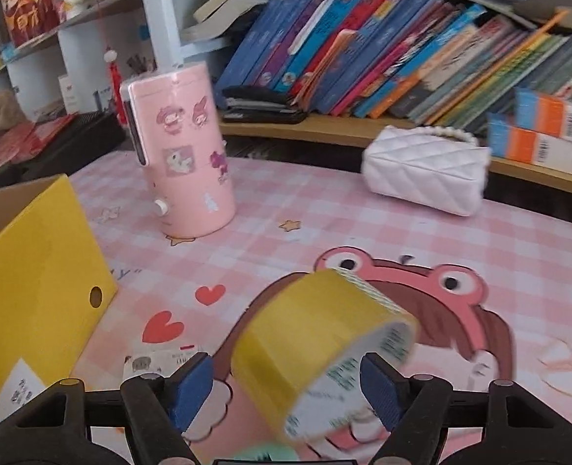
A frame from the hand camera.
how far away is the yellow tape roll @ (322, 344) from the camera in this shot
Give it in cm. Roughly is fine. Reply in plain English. The z-distance from the camera to the yellow tape roll @ (322, 344) is 14 centimetres.
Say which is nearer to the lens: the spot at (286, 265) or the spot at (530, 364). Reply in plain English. When the spot at (286, 265) and the spot at (530, 364) are compared by distance to the camera, the closer is the spot at (530, 364).
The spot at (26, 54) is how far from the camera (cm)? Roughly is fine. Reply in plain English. The spot at (26, 54) lies at roughly 81 centimetres from the camera.
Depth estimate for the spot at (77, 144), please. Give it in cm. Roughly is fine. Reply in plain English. From where the picture was taken, the spot at (77, 144) is about 61 centimetres away.
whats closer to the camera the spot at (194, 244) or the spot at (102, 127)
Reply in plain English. Between the spot at (194, 244) and the spot at (102, 127), the one that comes first in depth is the spot at (194, 244).
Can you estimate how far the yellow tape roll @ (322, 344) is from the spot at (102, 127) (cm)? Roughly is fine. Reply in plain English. The actual distance between the spot at (102, 127) and the yellow tape roll @ (322, 344) is close to 69 centimetres.
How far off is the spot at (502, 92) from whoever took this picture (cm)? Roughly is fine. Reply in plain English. From where the picture was taken, the spot at (502, 92) is about 36 centimetres away.
